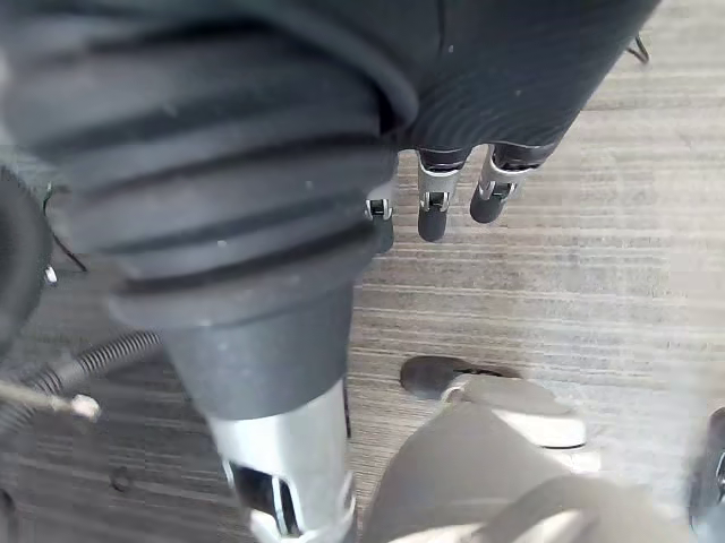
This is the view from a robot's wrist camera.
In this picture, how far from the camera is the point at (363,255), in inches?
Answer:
approximately 2.5 inches
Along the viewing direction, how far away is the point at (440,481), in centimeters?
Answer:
approximately 17.9 centimeters
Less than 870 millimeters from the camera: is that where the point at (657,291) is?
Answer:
yep
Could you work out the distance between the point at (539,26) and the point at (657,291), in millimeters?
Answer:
approximately 660 millimeters
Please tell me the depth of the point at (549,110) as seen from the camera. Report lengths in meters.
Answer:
approximately 0.086 meters
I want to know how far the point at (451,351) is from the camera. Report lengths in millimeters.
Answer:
approximately 558 millimeters
